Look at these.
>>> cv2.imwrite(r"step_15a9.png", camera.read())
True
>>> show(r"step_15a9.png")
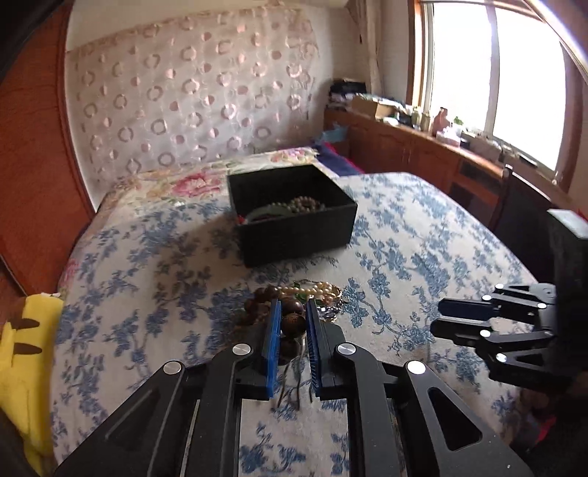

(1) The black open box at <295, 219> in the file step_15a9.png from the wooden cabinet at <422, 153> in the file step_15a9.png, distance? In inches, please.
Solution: Somewhere around 56.9 inches.
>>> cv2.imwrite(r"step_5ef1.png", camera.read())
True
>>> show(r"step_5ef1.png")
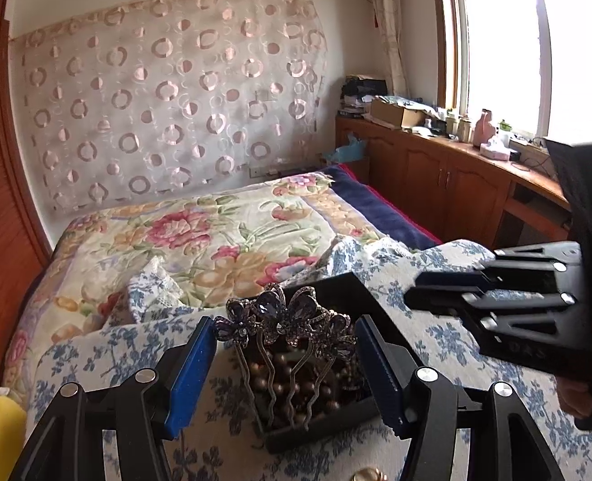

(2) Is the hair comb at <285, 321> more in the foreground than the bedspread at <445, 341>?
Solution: Yes
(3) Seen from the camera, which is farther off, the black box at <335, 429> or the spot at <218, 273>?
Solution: That's the spot at <218, 273>.
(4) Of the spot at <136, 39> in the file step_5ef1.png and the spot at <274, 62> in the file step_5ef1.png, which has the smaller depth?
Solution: The spot at <136, 39> in the file step_5ef1.png is closer to the camera.
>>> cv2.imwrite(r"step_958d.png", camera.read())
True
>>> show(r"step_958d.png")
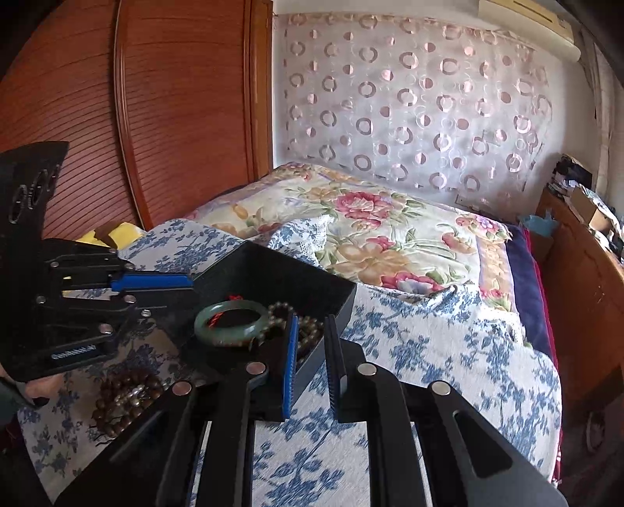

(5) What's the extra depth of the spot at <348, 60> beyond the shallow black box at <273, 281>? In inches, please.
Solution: Around 45.7 inches deeper.
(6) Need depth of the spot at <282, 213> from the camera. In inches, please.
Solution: It's about 39.4 inches away.
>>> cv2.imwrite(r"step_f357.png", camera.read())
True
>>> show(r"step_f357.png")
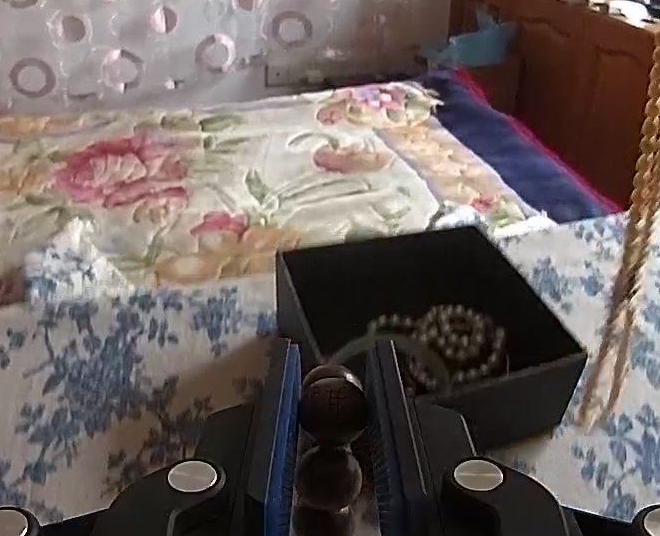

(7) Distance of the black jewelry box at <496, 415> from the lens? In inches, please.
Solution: It's roughly 11.2 inches from the lens.
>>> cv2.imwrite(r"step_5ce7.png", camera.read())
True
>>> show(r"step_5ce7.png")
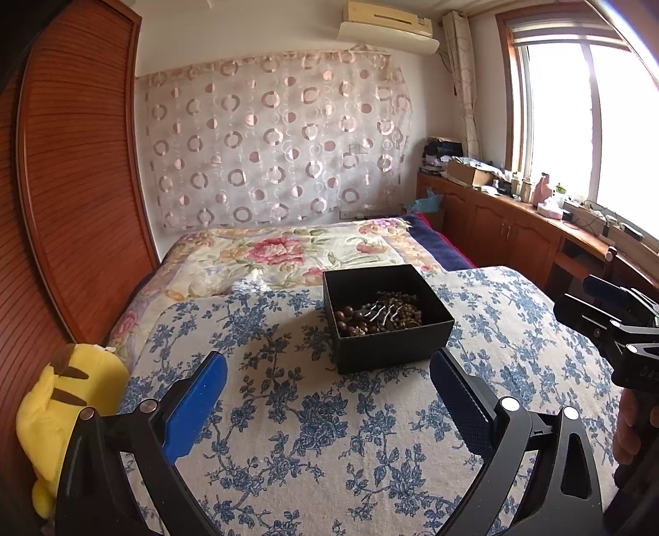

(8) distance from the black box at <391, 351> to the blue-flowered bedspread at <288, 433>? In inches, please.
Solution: Best guess: 5.2 inches.
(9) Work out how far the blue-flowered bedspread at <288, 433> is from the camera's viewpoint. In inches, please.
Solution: Approximately 8.0 inches.
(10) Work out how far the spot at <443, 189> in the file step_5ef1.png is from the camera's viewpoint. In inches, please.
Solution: Approximately 54.7 inches.
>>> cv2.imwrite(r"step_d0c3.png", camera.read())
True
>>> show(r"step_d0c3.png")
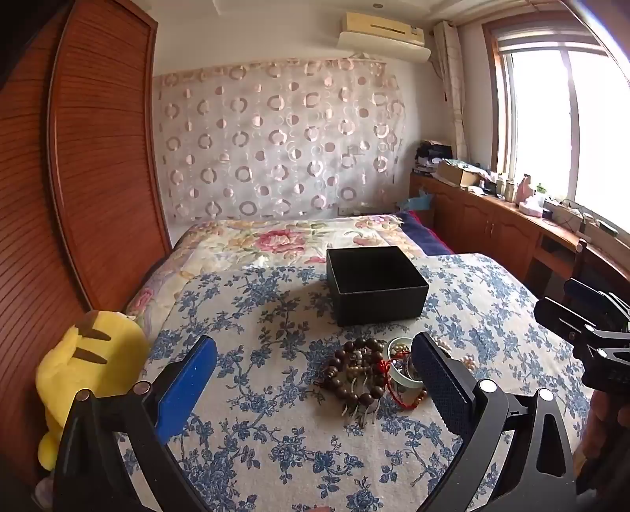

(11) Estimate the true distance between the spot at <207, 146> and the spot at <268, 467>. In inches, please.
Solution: roughly 89.2 inches
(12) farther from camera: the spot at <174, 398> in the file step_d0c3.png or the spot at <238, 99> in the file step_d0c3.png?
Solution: The spot at <238, 99> in the file step_d0c3.png is further away.
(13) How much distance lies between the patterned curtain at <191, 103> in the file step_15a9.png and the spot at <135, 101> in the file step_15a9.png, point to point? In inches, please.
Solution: Close to 20.8 inches.
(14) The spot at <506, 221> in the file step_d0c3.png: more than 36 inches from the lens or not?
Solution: Yes
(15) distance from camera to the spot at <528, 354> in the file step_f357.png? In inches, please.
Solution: Estimated at 13.2 inches.
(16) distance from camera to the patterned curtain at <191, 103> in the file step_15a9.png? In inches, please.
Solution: It's roughly 59.5 inches from the lens.
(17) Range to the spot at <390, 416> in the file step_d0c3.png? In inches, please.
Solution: 8.1 inches from the camera.
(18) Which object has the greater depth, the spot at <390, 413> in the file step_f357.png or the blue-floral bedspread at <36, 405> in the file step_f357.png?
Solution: The blue-floral bedspread at <36, 405> in the file step_f357.png is the farther one.
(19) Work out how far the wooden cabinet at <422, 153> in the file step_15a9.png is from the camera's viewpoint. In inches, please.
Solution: Estimated at 48.0 inches.
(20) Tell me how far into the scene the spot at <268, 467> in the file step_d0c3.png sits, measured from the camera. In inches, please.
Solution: About 6.4 inches from the camera.
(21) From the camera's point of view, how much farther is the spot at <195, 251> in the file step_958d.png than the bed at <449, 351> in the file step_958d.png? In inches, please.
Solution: Around 5.2 inches, I think.
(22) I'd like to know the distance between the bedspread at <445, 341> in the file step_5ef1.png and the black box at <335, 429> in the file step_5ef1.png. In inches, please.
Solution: Somewhere around 6.4 inches.
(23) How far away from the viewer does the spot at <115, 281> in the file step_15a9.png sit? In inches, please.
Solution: Close to 8.6 inches.
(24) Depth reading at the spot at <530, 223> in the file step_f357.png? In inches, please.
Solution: Its depth is about 40.5 inches.
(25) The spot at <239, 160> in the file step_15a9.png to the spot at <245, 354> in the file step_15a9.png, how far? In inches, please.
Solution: My estimate is 54.8 inches.
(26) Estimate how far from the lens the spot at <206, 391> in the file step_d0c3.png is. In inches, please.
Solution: The depth is 9.2 inches.
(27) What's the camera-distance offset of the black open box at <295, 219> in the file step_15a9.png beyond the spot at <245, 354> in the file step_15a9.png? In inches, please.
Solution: Something like 5.6 inches.
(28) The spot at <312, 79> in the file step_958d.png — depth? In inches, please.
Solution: About 64.3 inches.
